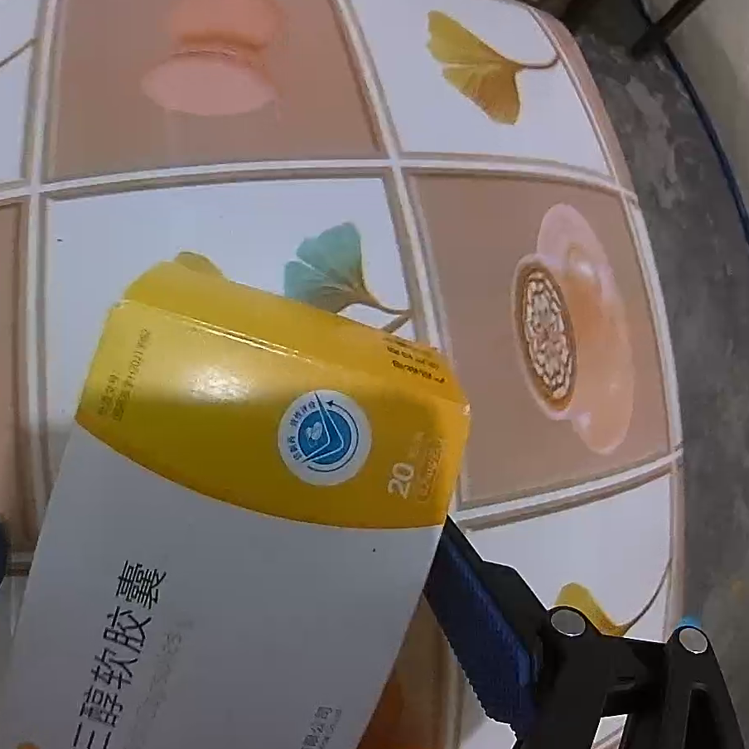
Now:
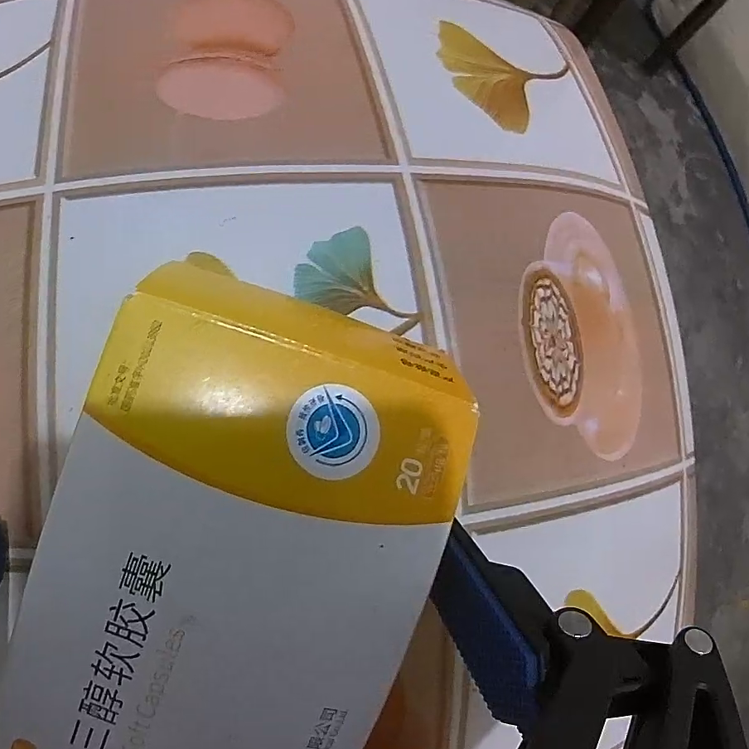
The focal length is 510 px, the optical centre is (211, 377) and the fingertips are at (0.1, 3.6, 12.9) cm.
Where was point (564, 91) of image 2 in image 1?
[554, 81]
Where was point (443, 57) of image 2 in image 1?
[433, 48]
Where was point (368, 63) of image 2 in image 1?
[356, 56]
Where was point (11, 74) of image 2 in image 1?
out of view
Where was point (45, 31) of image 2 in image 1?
[29, 28]
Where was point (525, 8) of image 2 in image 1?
out of view
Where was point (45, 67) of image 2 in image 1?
[29, 65]
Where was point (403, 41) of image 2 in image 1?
[392, 33]
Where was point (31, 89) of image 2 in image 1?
[14, 88]
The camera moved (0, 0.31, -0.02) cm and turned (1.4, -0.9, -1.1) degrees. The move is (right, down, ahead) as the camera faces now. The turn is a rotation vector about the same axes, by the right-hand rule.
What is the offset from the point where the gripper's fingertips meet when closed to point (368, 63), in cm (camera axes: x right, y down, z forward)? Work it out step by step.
Match in image 1: (356, 56)
Lens distortion: large, but it has little effect on this depth
With the camera's turn undone = (356, 56) rotated by (-1.4, 0.9, 1.1) degrees = (368, 75)
Shift in y = 75 - 63 = 12 px
Pixels from centre = 75 - 377 = -302 px
Depth = (focal length × move down - pixels from centre × move ahead) / shift = (510 × 0.31 - (-302) × (-0.02)) / 12 = (158.1 - 6.04) / 12 = 152.06 / 12 = 12.7 cm
Right of the camera ≈ 4.7 cm
Down from the camera ≈ -9.5 cm
Offset = (right, down, depth) - fingertips = (4.7, -9.5, 12.7) - (0.1, 3.6, 12.9) = (4.6, -13.1, -0.2) cm
Would closing now pinch that exact spot? no
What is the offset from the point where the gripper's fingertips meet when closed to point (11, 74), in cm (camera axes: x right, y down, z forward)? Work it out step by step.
Match in image 1: out of view, so can't triangulate
Depth ≈ 13.9 cm
Right of the camera ≈ -6.7 cm
Down from the camera ≈ -10.2 cm
Offset = (right, down, depth) - fingertips = (-6.7, -10.2, 13.9) - (0.1, 3.6, 12.9) = (-6.8, -13.8, 1.0) cm
Would closing now pinch that exact spot? no
